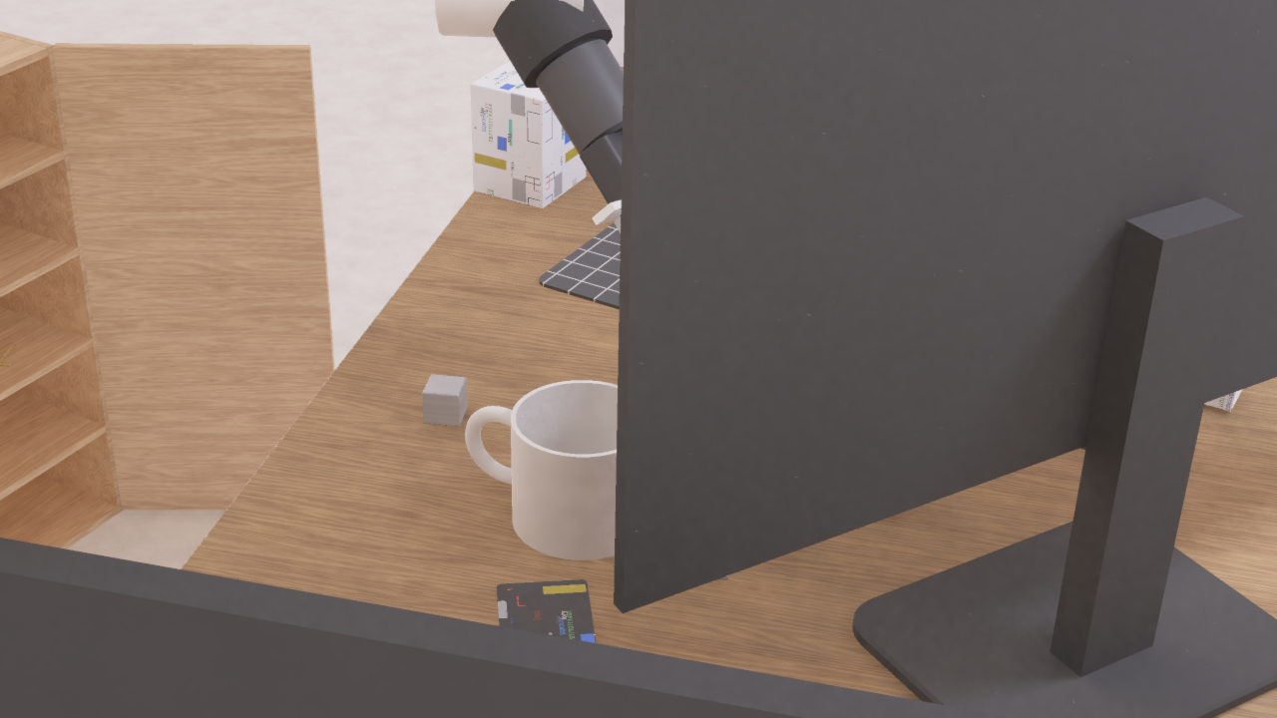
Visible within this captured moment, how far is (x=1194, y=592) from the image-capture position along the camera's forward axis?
3.487 feet

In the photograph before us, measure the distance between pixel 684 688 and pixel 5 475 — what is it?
1.886 metres

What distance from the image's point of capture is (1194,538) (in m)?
1.126

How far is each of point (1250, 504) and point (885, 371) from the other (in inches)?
17.25

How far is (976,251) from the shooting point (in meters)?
0.831

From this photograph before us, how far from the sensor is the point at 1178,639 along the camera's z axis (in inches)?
40.35

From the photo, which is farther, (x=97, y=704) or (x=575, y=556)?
(x=575, y=556)

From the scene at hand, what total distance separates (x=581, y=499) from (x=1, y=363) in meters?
1.468

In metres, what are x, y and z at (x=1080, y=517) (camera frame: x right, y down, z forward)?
(0.236, 0.084, 0.960)

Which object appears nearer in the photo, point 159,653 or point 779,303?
point 159,653

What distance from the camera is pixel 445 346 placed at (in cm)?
131.2

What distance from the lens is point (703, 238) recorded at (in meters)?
0.740

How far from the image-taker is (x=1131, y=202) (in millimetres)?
875

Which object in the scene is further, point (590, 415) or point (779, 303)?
point (590, 415)

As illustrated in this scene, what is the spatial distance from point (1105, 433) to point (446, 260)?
2.127 feet

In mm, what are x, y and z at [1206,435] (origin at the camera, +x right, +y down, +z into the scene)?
(389, 52, 1231)

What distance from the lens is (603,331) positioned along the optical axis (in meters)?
1.336
